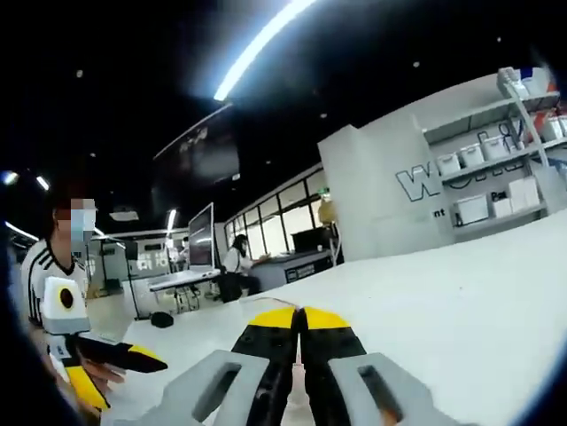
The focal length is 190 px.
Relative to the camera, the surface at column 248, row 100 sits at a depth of 202 cm.
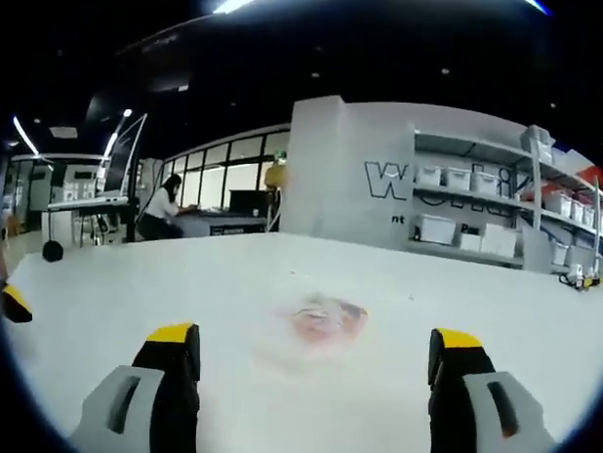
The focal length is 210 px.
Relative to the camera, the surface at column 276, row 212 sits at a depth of 275 cm.
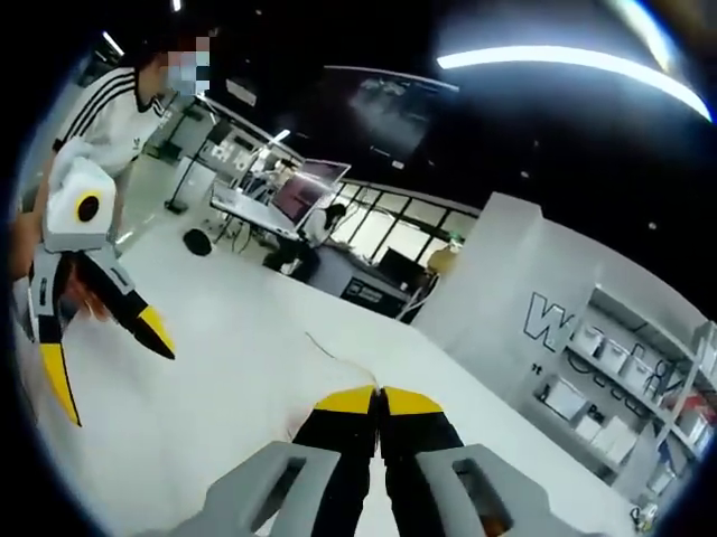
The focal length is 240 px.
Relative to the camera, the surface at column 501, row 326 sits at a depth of 234 cm.
